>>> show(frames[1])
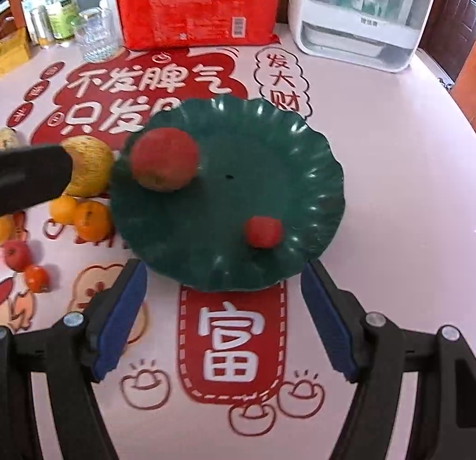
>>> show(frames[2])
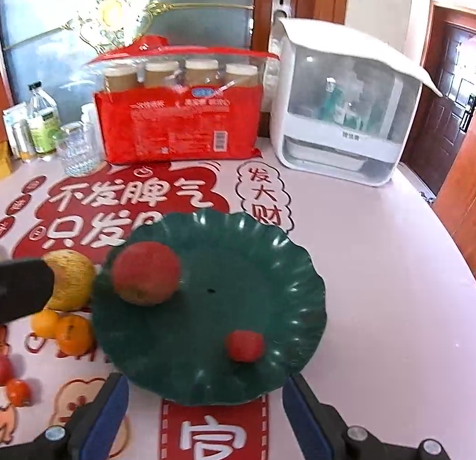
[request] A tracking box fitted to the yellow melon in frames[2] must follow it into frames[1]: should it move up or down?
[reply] up
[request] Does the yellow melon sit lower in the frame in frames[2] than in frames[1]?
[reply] yes
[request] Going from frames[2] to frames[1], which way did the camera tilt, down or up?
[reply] down
